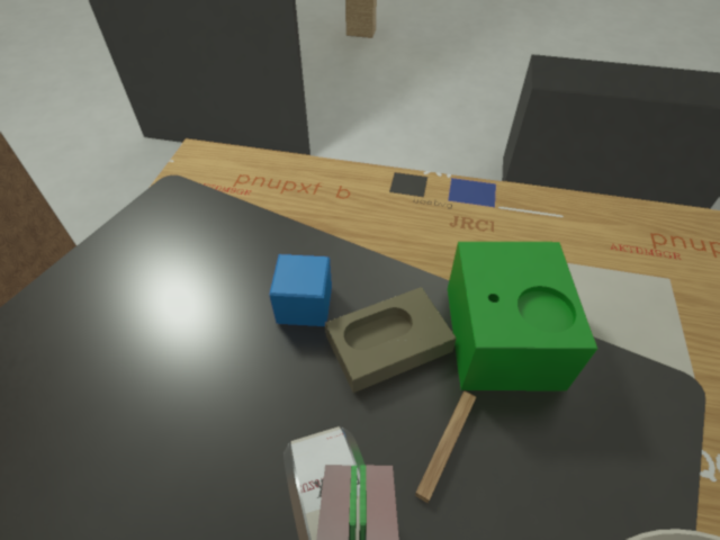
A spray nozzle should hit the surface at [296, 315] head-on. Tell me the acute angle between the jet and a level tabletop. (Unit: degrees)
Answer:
0 deg
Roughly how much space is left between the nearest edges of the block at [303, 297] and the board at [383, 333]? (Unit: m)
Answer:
0.007 m
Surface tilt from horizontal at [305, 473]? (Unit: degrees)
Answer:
19 deg
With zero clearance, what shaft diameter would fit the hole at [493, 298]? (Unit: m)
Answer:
0.007 m
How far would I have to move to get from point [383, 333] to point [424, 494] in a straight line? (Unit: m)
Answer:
0.110 m
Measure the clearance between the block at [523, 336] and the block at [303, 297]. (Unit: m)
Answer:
0.091 m
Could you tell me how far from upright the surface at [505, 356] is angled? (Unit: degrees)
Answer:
0 deg
